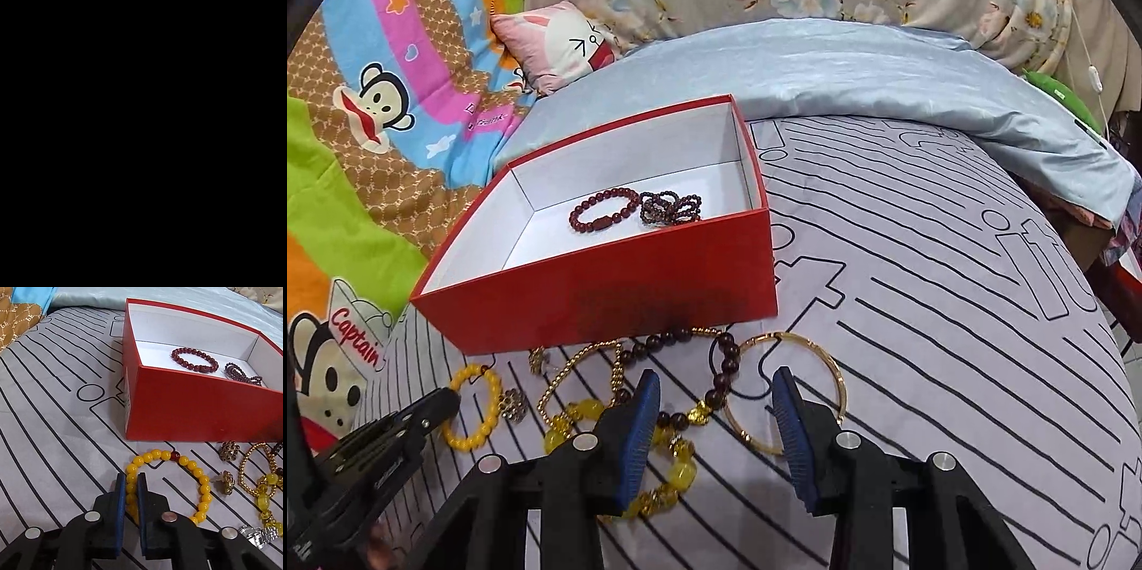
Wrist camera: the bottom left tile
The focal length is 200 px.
Seen from the camera, the point at column 207, row 508 lies at a depth of 12.3 centimetres.
The estimated distance from the striped sheet at column 4, row 444 to the watch at column 259, row 535 is 20.8 centimetres.
distance from the red box at column 210, row 412 to the point at column 251, row 524 is roughly 9.4 centimetres
The distance of the point at column 28, row 442 from the point at column 30, row 400 is about 4.8 centimetres.
Looking through the camera, the point at column 251, row 524 is about 12.1 centimetres away.
The z-distance from the camera to the striped sheet at column 4, row 444 is 12.5 centimetres.
Weighing the point at column 30, row 400 against the red box at column 210, row 412 for camera distance, the nearer is the red box at column 210, row 412.
The camera depth at the point at column 148, row 306 is 22.7 centimetres.
